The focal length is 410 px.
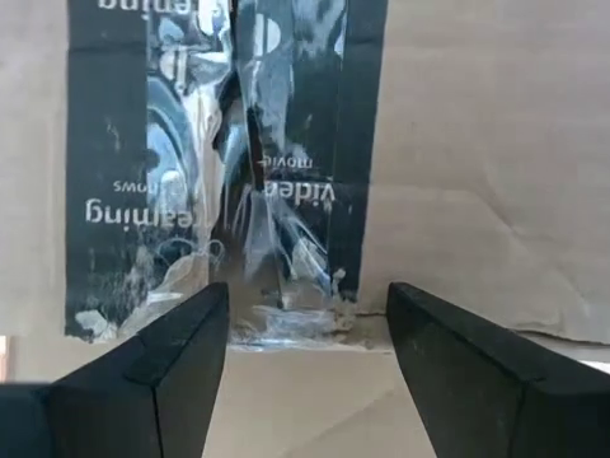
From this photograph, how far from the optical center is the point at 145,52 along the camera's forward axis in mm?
101

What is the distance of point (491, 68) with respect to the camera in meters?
0.10

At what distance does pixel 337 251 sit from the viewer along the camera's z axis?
0.356 feet

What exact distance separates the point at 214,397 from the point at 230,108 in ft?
0.23

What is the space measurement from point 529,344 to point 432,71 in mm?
67

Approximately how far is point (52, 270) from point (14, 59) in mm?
56

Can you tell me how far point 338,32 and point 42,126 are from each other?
0.262 ft

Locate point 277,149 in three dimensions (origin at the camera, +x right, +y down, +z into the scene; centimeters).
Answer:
(-0.7, -2.0, 10.5)

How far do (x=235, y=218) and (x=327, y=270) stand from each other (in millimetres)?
27

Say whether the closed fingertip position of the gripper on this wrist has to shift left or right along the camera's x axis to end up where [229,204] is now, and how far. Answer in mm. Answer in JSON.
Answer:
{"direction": "left", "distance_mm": 22}

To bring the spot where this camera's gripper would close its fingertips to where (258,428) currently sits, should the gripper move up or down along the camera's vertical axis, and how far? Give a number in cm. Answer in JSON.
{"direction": "down", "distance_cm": 3.9}

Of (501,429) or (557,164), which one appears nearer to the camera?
(501,429)

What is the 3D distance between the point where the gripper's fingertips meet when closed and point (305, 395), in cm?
3.0

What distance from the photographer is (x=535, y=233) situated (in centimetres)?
10.9

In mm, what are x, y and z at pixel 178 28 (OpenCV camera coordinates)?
(-32, -50, 100)

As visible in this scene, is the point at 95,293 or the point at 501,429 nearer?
the point at 501,429

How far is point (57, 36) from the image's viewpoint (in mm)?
100

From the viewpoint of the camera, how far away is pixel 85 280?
106 millimetres

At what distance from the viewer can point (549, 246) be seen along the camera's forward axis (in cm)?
11.0

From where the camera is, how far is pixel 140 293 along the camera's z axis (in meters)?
0.11

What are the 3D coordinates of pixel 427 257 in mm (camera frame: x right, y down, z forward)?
(32, 7, 109)

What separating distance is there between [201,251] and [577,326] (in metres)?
0.10

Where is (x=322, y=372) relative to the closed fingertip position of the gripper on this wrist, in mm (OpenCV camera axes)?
(3, 21, 9)

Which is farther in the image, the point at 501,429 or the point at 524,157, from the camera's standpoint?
the point at 524,157

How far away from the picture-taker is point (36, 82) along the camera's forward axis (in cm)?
10.1
